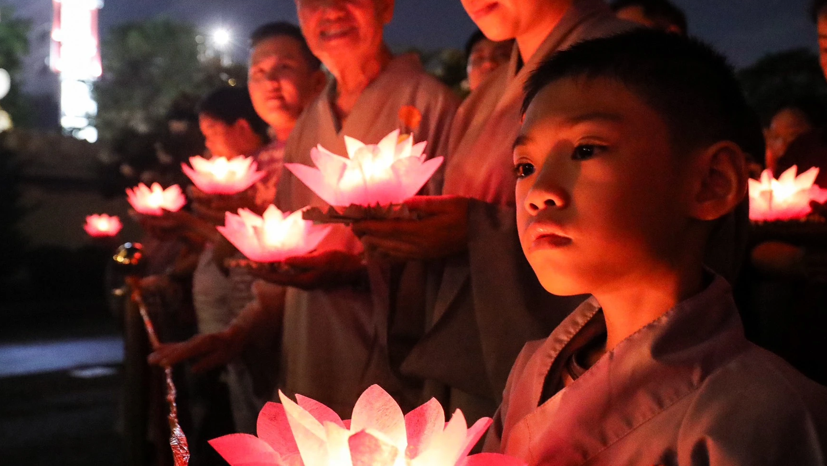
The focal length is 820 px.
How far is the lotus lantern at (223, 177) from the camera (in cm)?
271.1
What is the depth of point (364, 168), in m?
1.589
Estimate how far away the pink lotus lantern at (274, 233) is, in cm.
200.0
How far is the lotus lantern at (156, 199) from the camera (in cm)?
338.7
